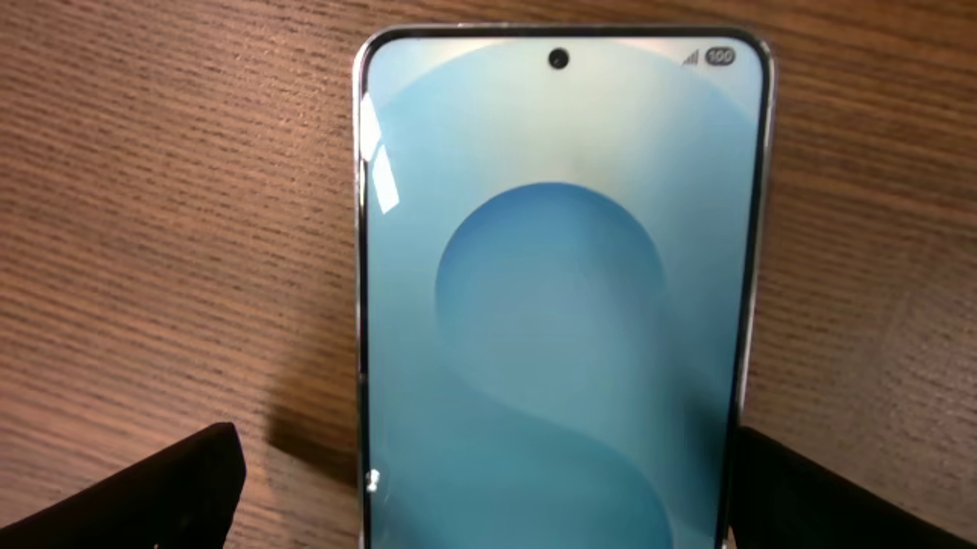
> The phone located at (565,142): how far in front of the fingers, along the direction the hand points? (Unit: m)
0.016 m
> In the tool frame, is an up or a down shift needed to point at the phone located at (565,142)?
up
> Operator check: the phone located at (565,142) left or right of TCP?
right
